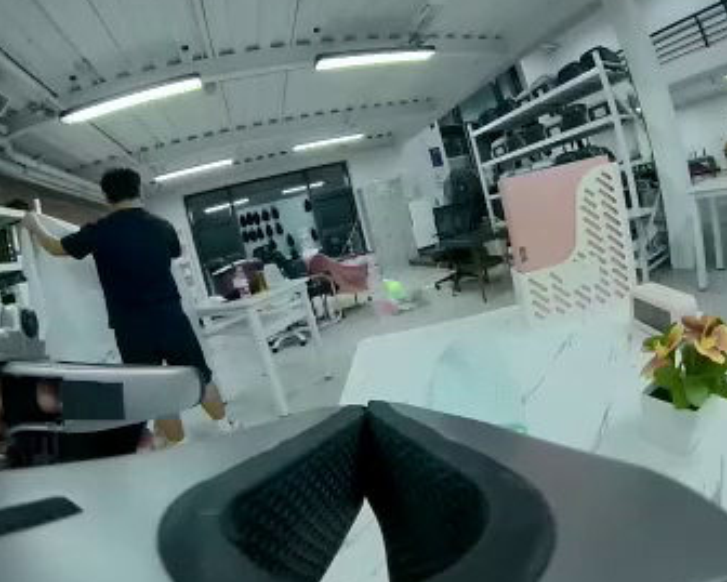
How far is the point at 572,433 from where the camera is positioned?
0.352 metres

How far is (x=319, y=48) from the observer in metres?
2.510

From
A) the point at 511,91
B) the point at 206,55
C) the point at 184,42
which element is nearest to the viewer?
the point at 184,42

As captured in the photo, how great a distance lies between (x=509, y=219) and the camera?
616mm

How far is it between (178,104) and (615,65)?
4302 millimetres

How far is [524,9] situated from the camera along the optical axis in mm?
2410

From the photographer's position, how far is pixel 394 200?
436.8cm

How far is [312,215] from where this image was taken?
427.5 cm

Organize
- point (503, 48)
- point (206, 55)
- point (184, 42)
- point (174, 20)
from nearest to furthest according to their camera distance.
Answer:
1. point (174, 20)
2. point (184, 42)
3. point (206, 55)
4. point (503, 48)

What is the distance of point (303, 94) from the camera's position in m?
3.422

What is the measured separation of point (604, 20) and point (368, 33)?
263.3 cm

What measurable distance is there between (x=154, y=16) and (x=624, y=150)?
3761 millimetres

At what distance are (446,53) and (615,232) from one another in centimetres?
341.8

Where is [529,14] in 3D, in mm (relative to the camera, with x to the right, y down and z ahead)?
(1793, -2903, 2495)

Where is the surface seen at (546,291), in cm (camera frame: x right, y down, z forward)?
(37.6, 0.8, 62.3)

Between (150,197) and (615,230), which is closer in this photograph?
(615,230)

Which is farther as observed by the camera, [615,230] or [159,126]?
[159,126]

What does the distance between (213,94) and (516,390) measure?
3.740 m

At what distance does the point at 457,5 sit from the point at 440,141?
2051mm

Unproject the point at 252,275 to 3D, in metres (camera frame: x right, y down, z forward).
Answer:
(-0.744, -0.091, 2.124)

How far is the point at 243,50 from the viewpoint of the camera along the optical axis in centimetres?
234.6

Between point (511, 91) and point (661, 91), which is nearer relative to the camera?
point (661, 91)

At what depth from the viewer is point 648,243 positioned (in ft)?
7.456
